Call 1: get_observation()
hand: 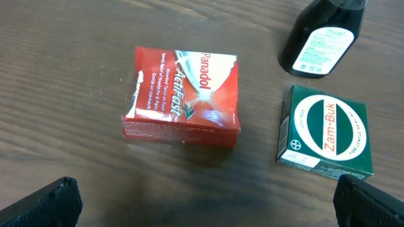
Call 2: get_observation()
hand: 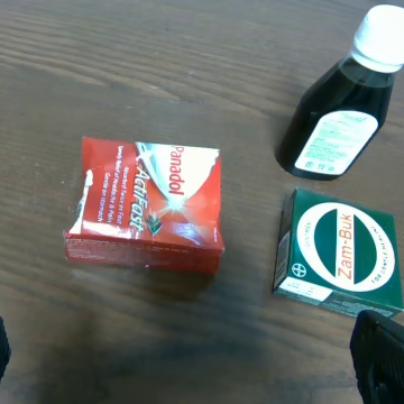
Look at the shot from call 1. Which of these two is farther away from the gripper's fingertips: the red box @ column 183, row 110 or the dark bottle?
dark bottle
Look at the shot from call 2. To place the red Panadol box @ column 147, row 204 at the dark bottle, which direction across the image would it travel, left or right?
right
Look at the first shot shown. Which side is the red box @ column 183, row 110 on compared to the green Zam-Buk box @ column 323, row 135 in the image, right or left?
left
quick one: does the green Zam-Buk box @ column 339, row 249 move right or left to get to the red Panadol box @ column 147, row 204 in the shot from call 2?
left
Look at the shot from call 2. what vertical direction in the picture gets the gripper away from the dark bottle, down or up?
down
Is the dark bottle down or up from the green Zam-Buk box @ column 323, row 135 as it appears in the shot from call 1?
up
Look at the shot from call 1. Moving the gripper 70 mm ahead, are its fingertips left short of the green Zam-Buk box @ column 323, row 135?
yep
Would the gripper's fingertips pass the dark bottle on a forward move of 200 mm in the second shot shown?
yep
